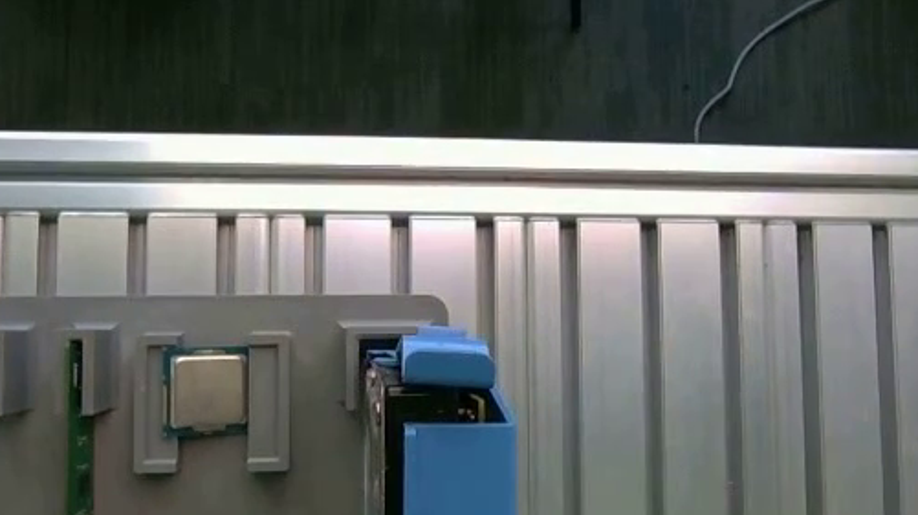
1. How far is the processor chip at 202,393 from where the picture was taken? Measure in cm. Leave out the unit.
30.4
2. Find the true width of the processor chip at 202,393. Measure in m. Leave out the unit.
0.032
